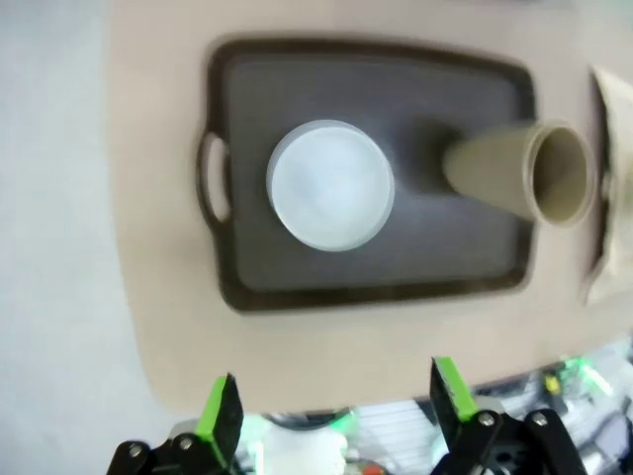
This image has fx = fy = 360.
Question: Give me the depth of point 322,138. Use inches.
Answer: ~14.8 in

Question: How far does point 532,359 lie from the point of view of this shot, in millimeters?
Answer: ~562 mm

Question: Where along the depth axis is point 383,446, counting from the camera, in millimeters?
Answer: ~696 mm

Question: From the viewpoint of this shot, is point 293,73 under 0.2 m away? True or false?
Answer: False

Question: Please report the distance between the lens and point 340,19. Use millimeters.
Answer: ~353 mm

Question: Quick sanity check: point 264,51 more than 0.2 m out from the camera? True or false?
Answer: True

